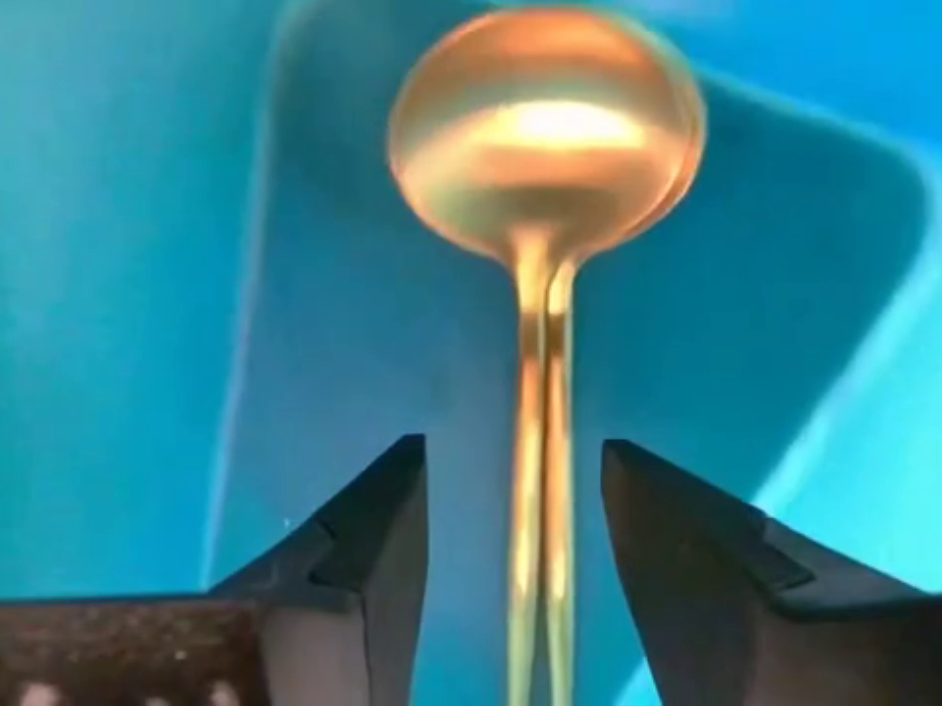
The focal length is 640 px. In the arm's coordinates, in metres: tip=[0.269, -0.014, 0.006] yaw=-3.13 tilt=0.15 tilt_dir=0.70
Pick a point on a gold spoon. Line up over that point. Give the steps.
Gold spoon: pixel (542, 136)
Spot straight below the gripper: (534, 430)
Offset right in the image ≈ -0.001 m
Offset up in the image ≈ 0.052 m
Image right, in the arm's axes = (cos(yaw), sin(yaw)) = (cos(-3.13), sin(-3.13)) = (-1.000, -0.012)
Image up, in the arm's axes = (-sin(yaw), cos(yaw)) = (0.012, -1.000)
Move = offset right × image right + offset up × image up = -0.001 × (-1.000, -0.012) + 0.052 × (0.012, -1.000) = (0.002, -0.052) m
Goal = tip + move = (0.269, -0.014) + (0.002, -0.052) = (0.271, -0.066) m
Distance to move = √(0.002² + (-0.052)²) = 0.052 m
Lined up before the move (within 0.02 m)? 0.052 ≥ 0.02, so no
